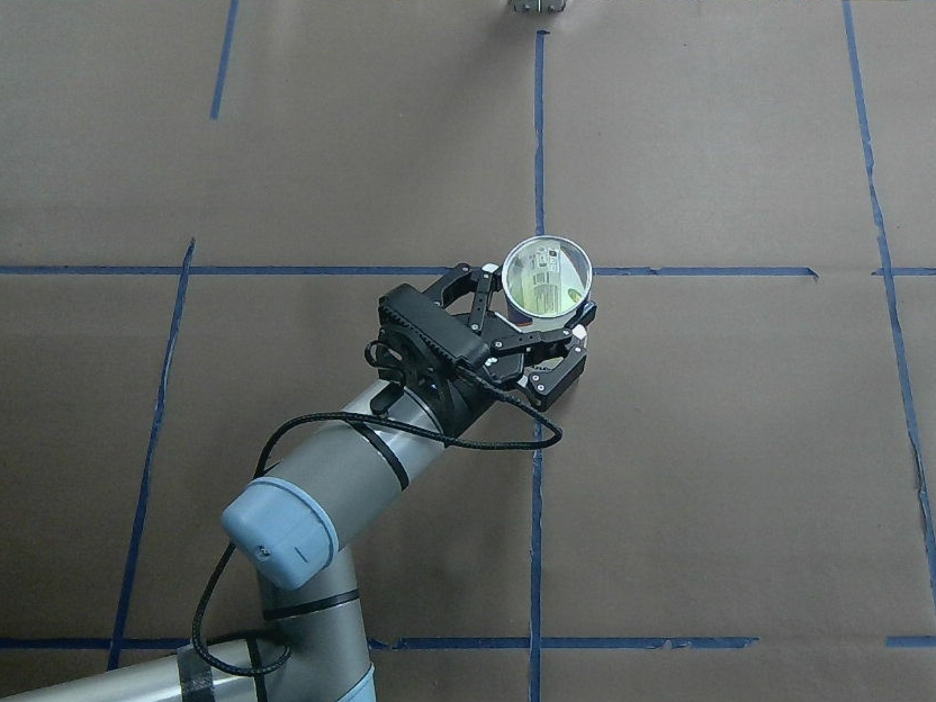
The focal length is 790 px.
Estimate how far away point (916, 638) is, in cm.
76.0
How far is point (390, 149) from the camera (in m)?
0.95
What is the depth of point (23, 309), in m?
0.87
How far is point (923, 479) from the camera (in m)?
0.82
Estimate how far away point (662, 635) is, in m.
0.76
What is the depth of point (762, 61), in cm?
100.9
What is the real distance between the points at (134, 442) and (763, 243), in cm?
72.0
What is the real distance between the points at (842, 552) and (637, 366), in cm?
28.1
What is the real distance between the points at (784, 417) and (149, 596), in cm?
66.6
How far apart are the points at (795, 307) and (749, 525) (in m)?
0.26
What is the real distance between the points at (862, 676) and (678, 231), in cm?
50.5
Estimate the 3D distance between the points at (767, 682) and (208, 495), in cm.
58.0
